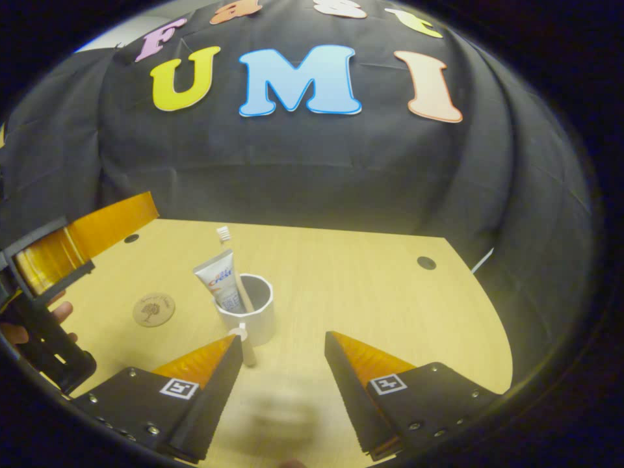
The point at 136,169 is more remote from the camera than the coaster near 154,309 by 30.7 cm.
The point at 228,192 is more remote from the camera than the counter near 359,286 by 21.7 cm.
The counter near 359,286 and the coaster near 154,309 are 40.5 cm apart.
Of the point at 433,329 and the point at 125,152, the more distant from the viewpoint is the point at 125,152.
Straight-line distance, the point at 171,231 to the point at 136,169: 40.3 cm.
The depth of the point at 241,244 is 52.2 cm.
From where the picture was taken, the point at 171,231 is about 53.5 cm away.
